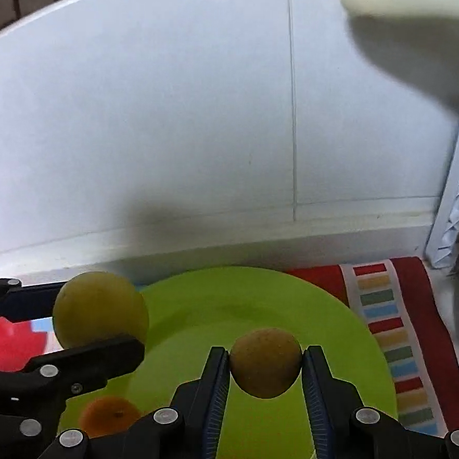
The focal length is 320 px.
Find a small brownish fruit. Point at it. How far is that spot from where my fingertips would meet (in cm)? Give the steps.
Where the fingertips would meet: at (268, 356), depth ≈ 12.9 cm
Small brownish fruit: at (266, 361), depth ≈ 10.4 cm
Ahead = object depth - fingertip depth = 10.4 - 12.9 = -2.5 cm
Right of the fingertips ≈ -0.1 cm
Down from the fingertips ≈ -0.5 cm
Distance = √(ahead² + right² + down²) = √((-2.5)² + (-0.1)² + (-0.5)²) = 2.6 cm
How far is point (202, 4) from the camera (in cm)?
13.9
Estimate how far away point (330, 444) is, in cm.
6.7
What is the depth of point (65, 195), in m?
0.21
